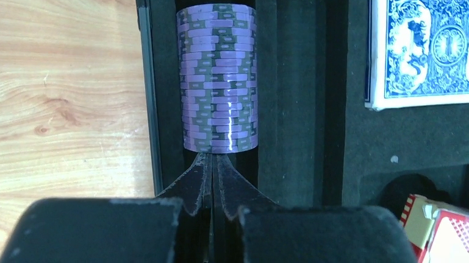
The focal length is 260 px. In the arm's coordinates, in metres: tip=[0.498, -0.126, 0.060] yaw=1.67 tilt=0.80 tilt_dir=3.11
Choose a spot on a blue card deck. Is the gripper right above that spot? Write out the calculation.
Blue card deck: pixel (418, 62)
Where the gripper would land: (204, 136)
Error right in the picture ≈ 0.111 m
Error up in the picture ≈ 0.050 m
Picture right, in the arm's axes = (cos(yaw), sin(yaw)) = (cos(1.67), sin(1.67)) = (-0.099, 0.995)
Picture up, in the arm's axes = (-sin(yaw), cos(yaw)) = (-0.995, -0.099)
Move = error right × picture right + error up × picture up = 0.111 × (-0.099, 0.995) + 0.050 × (-0.995, -0.099) = (-0.061, 0.105) m
Goal = tip + move = (0.498, -0.126) + (-0.061, 0.105) = (0.437, -0.021) m
Length of the move = √((-0.061)² + 0.105²) = 0.121 m
Lined up (within 0.02 m)? 0.121 ≥ 0.02, so no
